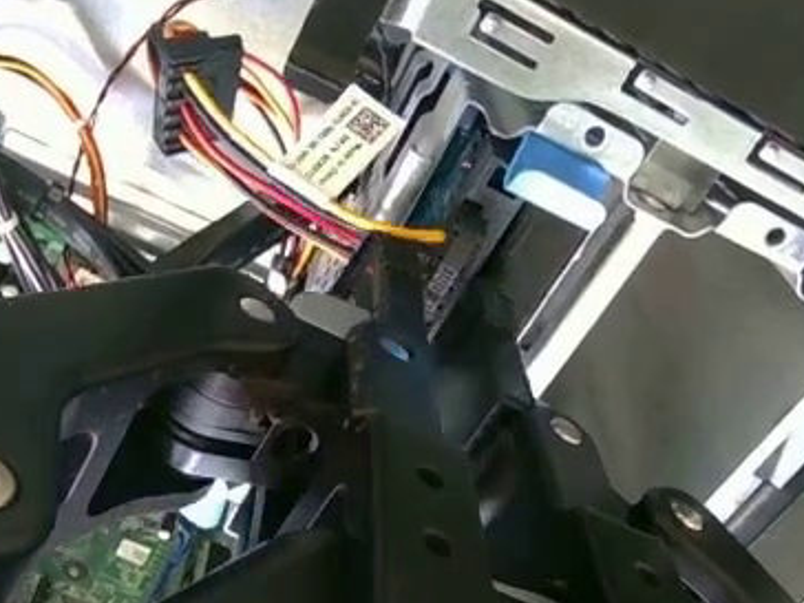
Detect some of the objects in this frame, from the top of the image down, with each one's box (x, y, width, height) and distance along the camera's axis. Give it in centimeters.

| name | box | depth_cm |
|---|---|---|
| black cable connector | [150, 31, 93, 124] | 16.1 |
| multicolored wire bundle | [181, 53, 265, 219] | 15.7 |
| blue plastic latch | [504, 133, 110, 99] | 13.6 |

